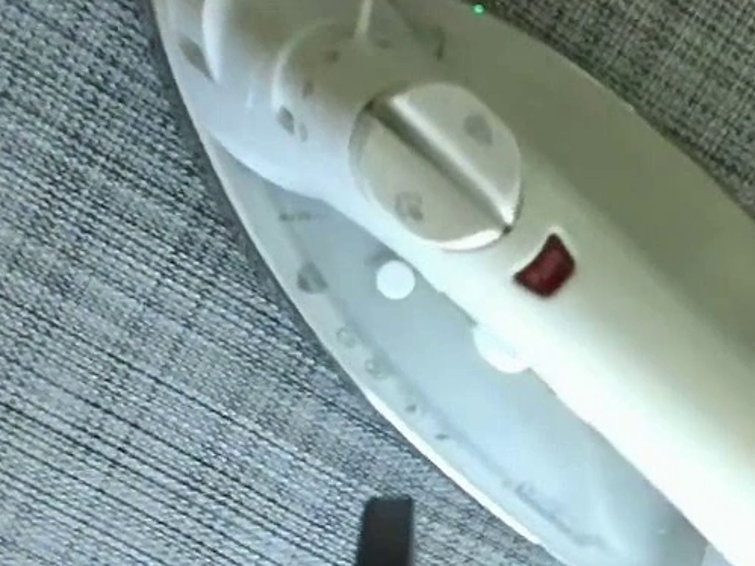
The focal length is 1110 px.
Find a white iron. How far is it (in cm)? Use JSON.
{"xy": [554, 303], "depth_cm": 20.6}
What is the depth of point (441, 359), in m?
0.287
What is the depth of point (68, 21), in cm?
30.3
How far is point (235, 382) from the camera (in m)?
0.329
